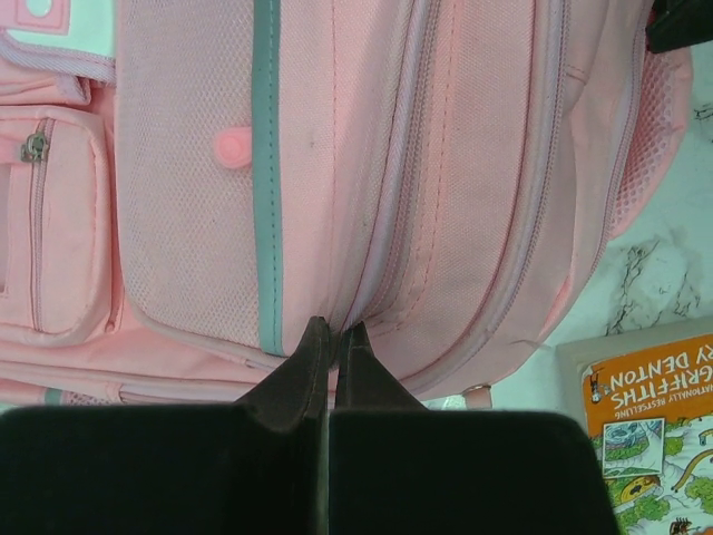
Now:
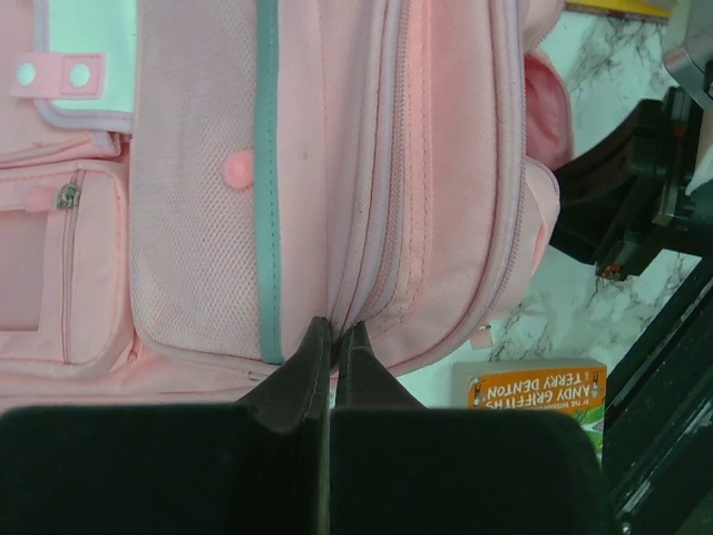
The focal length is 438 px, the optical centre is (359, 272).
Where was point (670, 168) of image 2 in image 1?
out of view
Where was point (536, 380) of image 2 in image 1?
[682, 355]
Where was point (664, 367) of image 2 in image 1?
out of view
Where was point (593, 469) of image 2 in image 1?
on the gripper
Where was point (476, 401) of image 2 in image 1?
[595, 396]
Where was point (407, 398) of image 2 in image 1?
on the gripper
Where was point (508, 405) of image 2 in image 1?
[645, 393]
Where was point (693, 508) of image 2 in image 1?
out of view
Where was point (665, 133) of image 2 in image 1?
out of view
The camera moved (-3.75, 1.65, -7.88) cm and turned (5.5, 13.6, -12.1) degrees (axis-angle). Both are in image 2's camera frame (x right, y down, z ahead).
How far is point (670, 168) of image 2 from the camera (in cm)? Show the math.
Same point in image 1: out of view, so can't triangulate
Depth ≈ 20.7 cm
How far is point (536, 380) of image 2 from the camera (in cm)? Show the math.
Same point in image 1: (682, 355)
Lens distortion: small
Without the rotation = (682, 355) rotated by (-5.5, -13.6, 12.1) degrees = (525, 436)
Parallax in y = 436 - 380 = 56 px
Pixels from centre = 436 - 272 = 164 px
Depth = (focal length * move down - pixels from centre * move ahead) / parallax = (438 * 1.65 - 164 * (-7.88)) / 56 = (722.7 - (-1292.32)) / 56 = 2015.02 / 56 = 36.0 cm
